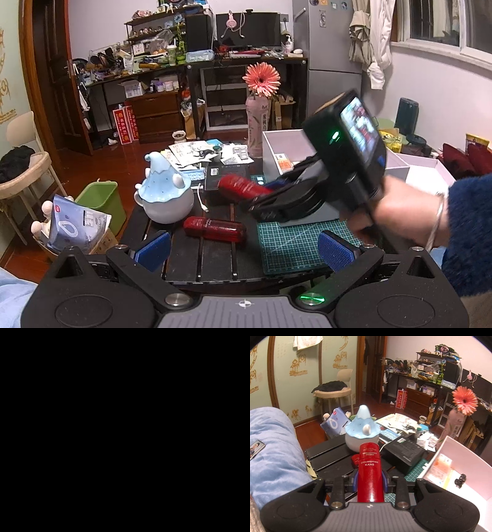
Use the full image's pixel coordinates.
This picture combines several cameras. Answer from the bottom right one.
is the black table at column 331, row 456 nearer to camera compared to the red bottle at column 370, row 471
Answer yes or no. no
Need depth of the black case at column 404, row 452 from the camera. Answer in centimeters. Its depth is about 31.0 cm.
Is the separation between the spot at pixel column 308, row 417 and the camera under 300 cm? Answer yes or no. yes
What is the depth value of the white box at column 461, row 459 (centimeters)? That's 25.3 cm.
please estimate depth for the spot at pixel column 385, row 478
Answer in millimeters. Roughly 108 mm.
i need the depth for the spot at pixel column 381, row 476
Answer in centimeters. Estimated at 12.3 cm.
